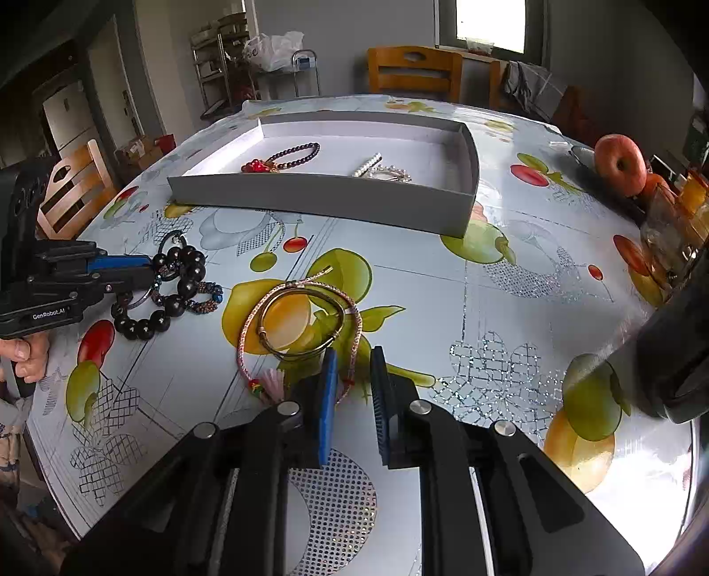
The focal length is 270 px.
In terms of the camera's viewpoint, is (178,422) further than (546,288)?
No

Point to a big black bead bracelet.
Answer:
[177,288]

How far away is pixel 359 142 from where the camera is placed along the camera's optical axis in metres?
0.309

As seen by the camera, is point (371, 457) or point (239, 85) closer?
point (371, 457)

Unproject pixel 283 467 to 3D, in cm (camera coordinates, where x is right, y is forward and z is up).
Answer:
(-1.7, 5.6, -4.4)

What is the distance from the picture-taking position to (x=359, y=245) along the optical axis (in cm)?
18.7

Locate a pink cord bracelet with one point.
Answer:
(284, 337)

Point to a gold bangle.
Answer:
[301, 324]

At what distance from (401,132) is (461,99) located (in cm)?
101.7

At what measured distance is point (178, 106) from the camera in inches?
63.98

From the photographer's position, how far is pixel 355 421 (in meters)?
0.114

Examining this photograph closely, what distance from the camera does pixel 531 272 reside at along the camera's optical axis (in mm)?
161

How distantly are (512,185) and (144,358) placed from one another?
359mm

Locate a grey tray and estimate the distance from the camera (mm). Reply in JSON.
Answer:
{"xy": [337, 202], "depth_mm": 195}

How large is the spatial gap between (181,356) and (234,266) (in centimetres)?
7.5

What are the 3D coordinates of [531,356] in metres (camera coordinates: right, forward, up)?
(0.100, 0.123, -0.036)

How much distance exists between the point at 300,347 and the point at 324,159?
225 millimetres

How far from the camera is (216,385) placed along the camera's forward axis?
0.127 m

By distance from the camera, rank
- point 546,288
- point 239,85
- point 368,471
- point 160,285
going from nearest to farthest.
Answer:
point 368,471 < point 546,288 < point 160,285 < point 239,85

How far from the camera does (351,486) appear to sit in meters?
0.095

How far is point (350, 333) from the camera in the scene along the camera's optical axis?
0.143 metres
